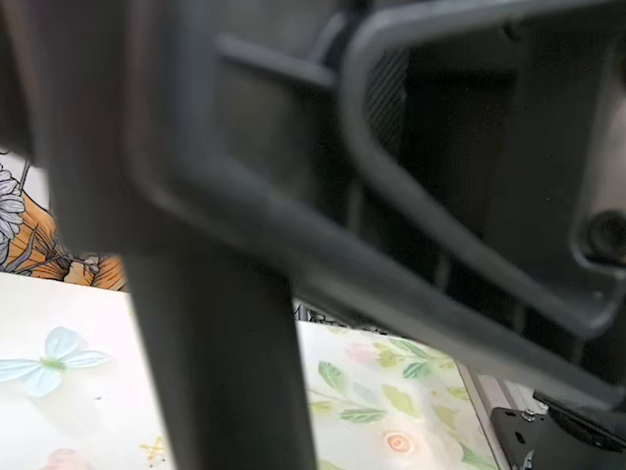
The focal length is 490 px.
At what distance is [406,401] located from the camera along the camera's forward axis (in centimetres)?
49.0

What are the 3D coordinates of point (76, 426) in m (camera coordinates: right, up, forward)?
(-0.193, -0.147, 0.395)

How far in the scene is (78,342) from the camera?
20.05 inches

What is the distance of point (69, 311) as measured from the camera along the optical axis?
1.859 feet

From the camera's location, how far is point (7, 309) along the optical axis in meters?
0.552

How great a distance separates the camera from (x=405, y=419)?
0.461m

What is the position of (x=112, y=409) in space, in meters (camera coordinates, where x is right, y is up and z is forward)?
(-0.172, -0.142, 0.419)

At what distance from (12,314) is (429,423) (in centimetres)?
45.9

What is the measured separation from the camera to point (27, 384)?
437 millimetres

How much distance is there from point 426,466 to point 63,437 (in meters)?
0.294

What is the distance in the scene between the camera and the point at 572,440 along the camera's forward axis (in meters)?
0.355

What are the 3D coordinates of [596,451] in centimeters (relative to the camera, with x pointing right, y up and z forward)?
(20.5, -14.7, 34.8)

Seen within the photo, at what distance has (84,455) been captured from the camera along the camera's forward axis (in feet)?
1.202

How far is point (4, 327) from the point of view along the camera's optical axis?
20.37 inches
